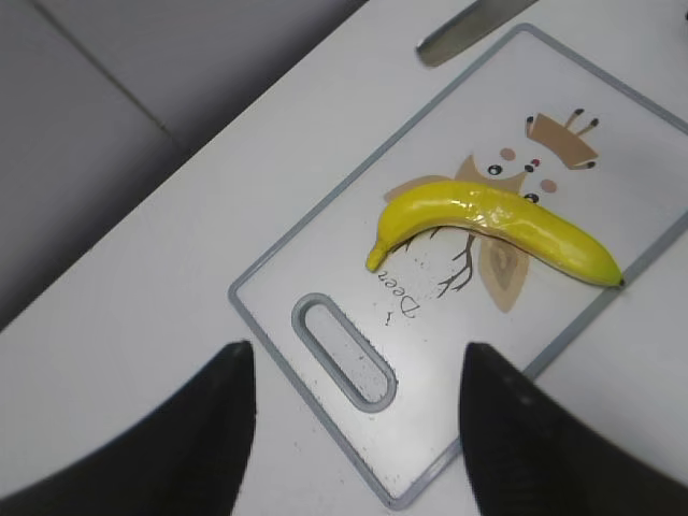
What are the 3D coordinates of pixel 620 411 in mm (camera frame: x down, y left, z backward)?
(116, -189, -367)

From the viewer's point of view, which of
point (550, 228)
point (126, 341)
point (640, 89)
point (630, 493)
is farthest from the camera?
point (126, 341)

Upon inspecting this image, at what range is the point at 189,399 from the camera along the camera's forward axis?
0.297ft

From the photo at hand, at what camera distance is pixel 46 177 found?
1.692ft

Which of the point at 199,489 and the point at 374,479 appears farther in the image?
the point at 374,479

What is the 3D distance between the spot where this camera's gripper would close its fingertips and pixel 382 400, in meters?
0.309

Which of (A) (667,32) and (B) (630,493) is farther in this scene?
(A) (667,32)

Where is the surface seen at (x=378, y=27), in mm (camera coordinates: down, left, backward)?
(-211, -31, -519)

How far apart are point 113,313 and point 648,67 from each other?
0.522 meters

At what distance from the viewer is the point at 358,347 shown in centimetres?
43.2

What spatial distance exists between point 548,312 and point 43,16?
17.86 inches

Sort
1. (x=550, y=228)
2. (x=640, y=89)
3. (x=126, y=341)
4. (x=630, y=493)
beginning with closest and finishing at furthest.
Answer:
(x=630, y=493) < (x=550, y=228) < (x=640, y=89) < (x=126, y=341)

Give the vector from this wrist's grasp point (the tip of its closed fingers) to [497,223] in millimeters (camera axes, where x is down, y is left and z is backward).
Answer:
(-47, -110, -277)

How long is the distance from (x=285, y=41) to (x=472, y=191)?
0.292 meters

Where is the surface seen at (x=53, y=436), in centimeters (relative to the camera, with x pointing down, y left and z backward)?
(18.1, 27.4, -49.6)

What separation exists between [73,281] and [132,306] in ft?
0.267

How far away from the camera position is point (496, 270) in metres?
0.416

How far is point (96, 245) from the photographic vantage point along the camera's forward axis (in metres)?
0.545

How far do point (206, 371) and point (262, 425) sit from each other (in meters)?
0.364

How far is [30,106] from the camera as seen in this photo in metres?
0.461

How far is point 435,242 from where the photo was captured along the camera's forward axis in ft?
1.433

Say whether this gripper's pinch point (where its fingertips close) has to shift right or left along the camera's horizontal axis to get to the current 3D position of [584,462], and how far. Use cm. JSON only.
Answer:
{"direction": "right", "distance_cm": 3.0}

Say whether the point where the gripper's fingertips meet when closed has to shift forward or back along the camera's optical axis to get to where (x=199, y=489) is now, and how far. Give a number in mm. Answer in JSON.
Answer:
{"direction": "back", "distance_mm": 37}

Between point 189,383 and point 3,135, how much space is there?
46.9 centimetres

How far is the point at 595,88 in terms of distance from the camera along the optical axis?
43.6 cm

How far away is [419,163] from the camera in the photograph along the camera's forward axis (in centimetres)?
46.2
